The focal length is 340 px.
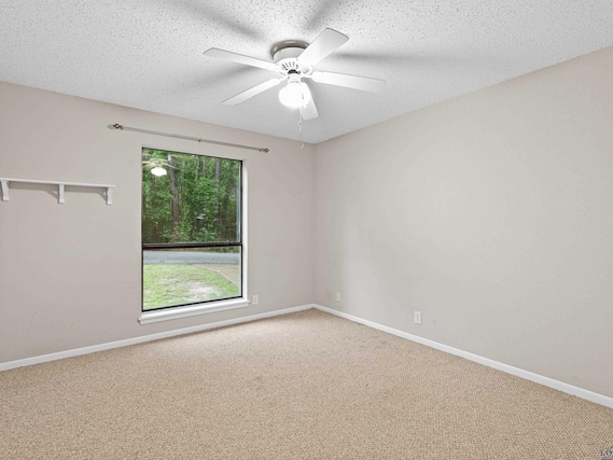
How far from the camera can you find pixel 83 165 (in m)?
3.14

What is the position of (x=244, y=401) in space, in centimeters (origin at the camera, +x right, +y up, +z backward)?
(-43, -117, -234)

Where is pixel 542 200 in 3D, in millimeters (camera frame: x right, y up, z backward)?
(1775, 219, -2589)

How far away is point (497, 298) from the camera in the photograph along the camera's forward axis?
9.45ft

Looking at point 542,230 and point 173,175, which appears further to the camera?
point 173,175

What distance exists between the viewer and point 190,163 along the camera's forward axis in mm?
3894

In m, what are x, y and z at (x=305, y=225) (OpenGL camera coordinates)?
(-0.02, 0.06, -4.77)

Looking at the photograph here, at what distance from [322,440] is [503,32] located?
2.62 metres

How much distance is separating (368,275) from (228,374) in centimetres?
198

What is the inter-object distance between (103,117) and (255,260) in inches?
87.2

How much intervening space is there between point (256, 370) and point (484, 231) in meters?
2.26

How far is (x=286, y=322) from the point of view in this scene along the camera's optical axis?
4.17 m

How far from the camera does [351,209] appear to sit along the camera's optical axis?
4.26 meters

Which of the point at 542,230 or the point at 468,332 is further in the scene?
the point at 468,332

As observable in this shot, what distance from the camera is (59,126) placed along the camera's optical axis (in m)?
3.02

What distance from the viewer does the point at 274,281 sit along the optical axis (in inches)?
177

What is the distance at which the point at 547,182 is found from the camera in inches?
101

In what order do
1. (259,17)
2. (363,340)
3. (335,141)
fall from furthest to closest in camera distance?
1. (335,141)
2. (363,340)
3. (259,17)

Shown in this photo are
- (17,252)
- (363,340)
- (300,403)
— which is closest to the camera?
(300,403)

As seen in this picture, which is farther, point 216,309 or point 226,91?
point 216,309

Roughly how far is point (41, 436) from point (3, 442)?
18cm

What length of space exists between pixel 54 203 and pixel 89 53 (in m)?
1.40

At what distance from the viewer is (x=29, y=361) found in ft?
9.50
